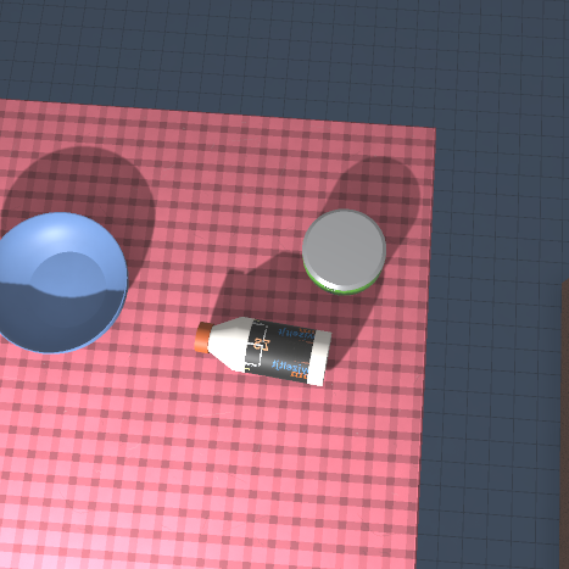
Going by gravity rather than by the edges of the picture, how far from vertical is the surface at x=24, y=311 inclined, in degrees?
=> 61
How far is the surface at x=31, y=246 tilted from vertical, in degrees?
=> 51
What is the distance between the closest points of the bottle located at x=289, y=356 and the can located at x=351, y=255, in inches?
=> 1.7
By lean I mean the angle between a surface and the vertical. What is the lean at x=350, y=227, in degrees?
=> 90
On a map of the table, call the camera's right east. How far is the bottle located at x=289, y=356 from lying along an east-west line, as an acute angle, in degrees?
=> 11
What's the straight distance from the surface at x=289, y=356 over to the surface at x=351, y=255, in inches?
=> 4.8
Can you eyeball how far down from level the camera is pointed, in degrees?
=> 78
